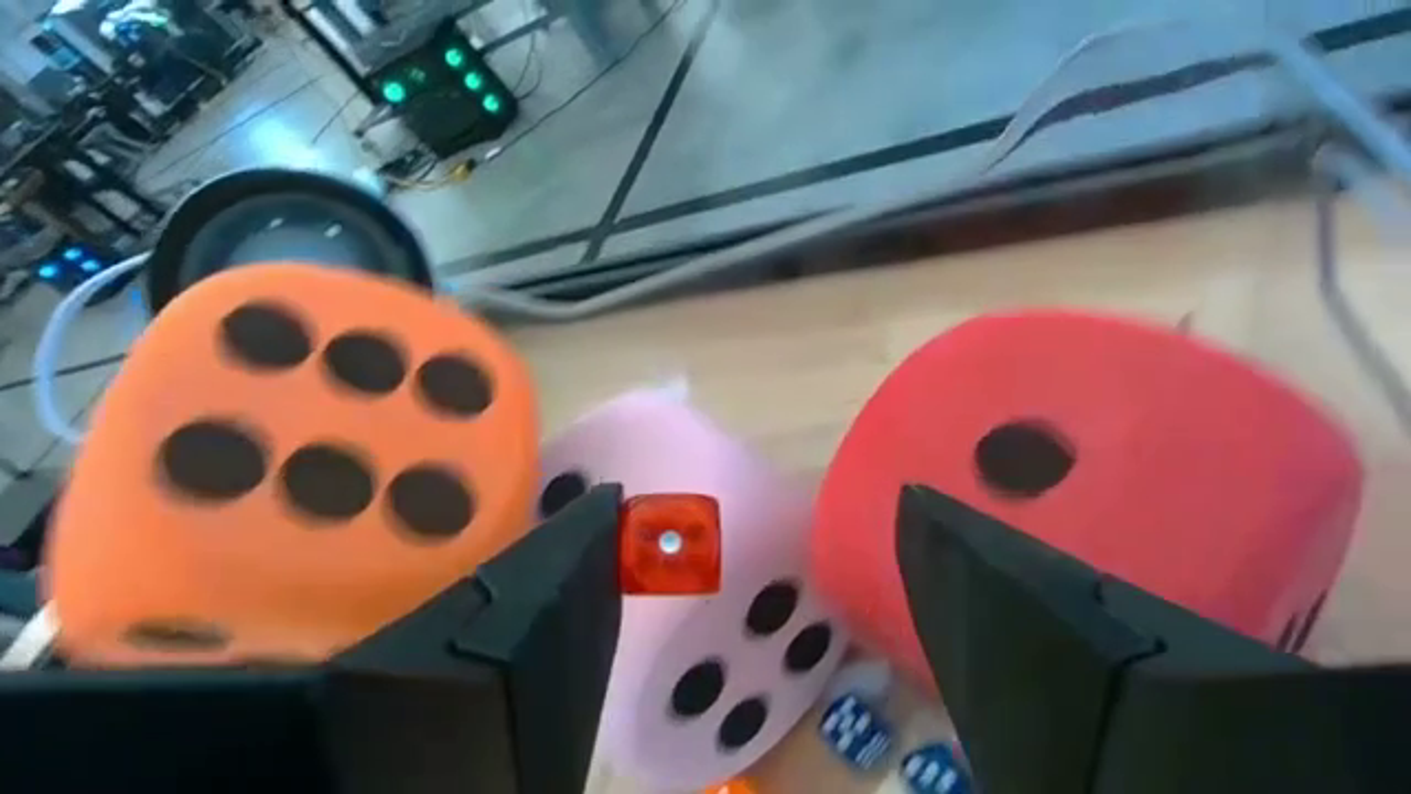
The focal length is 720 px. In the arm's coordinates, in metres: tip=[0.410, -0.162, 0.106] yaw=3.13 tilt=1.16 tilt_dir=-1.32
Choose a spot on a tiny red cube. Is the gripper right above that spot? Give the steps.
Tiny red cube: pixel (669, 548)
Where the gripper would land: (873, 622)
Offset right in the picture ~ -0.010 m
Offset up in the picture ~ -0.008 m (measured parallel to the ground, though from here the point appears above the landing spot)
Picture right, in the arm's axes = (cos(yaw), sin(yaw)) = (cos(3.13), sin(3.13)) = (-1.000, 0.012)
Picture up, in the arm's axes = (-sin(yaw), cos(yaw)) = (-0.012, -1.000)
Move = offset right * picture right + offset up * picture up = -0.010 * (-1.000, 0.012) + (-0.008) * (-0.012, -1.000) = (0.010, 0.008) m
New position = tip + move = (0.410, -0.162) + (0.010, 0.008) = (0.420, -0.154) m
Distance to move = sqrt(0.010**2 + 0.008**2) = 0.013 m
Lined up (within 0.02 m)? 0.013 < 0.02, so yes
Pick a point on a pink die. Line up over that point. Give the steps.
Pink die: pixel (706, 640)
Where the gripper would land: (873, 622)
Offset right in the picture ~ -0.042 m
Offset up in the picture ~ 0.010 m (measured parallel to the ground, though from here the point appears below the landing spot)
Picture right, in the arm's axes = (cos(yaw), sin(yaw)) = (cos(3.13), sin(3.13)) = (-1.000, 0.012)
Picture up, in the arm's axes = (-sin(yaw), cos(yaw)) = (-0.012, -1.000)
Move = offset right * picture right + offset up * picture up = -0.042 * (-1.000, 0.012) + 0.010 * (-0.012, -1.000) = (0.042, -0.011) m
New position = tip + move = (0.410, -0.162) + (0.042, -0.011) = (0.452, -0.173) m
Distance to move = sqrt(0.042**2 + (-0.011)**2) = 0.043 m
Already lined up (within 0.02 m)? 0.043 >= 0.02, so no
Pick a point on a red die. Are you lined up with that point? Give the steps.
Red die: pixel (1079, 477)
Where the gripper would land: (873, 622)
Offset right in the picture ~ 0.044 m
Offset up in the picture ~ 0.014 m
Picture right, in the arm's axes = (cos(yaw), sin(yaw)) = (cos(3.13), sin(3.13)) = (-1.000, 0.012)
Picture up, in the arm's axes = (-sin(yaw), cos(yaw)) = (-0.012, -1.000)
Move = offset right * picture right + offset up * picture up = 0.044 * (-1.000, 0.012) + 0.014 * (-0.012, -1.000) = (-0.044, -0.013) m
New position = tip + move = (0.410, -0.162) + (-0.044, -0.013) = (0.366, -0.175) m
Distance to move = sqrt((-0.044)**2 + (-0.013)**2) = 0.046 m
Lined up (within 0.02 m)? 0.046 >= 0.02, so no
